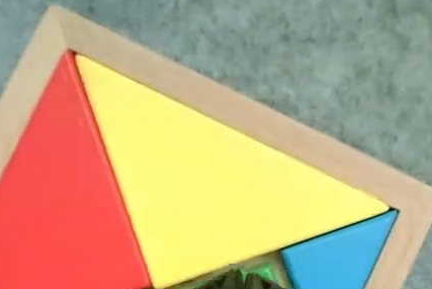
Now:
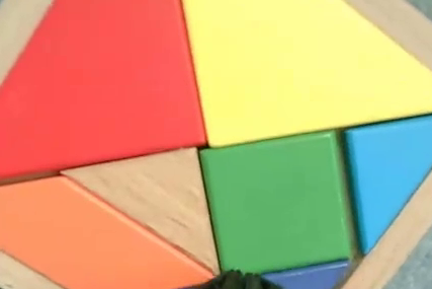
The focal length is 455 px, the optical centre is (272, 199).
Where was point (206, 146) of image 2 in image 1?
out of view
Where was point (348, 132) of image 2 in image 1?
[284, 252]
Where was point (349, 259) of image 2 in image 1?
out of view
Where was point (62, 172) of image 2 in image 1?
out of view
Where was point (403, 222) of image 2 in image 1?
out of view
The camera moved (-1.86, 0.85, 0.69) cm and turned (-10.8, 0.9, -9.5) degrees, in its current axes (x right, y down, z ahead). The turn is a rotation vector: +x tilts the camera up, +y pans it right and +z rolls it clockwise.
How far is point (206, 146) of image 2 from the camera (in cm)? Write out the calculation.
In image 1: out of view, so can't triangulate
Depth ≈ 11.8 cm
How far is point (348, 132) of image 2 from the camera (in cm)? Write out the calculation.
In image 1: (284, 252)
Lens distortion: small
With the camera's turn undone = (284, 252) rotated by (10.8, -0.9, 9.5) degrees = (275, 167)
Disparity in x = 275 - 348 = -73 px
Pixels from centre = 275 - 272 = 3 px
Depth = (focal length · move right - pixels from centre · move ahead) / disparity = (455 · (-1.86) - 3 · 0.69) / (-73) = (-846.3 - 2.07) / (-73) = -848.37 / (-73) = 11.6 cm
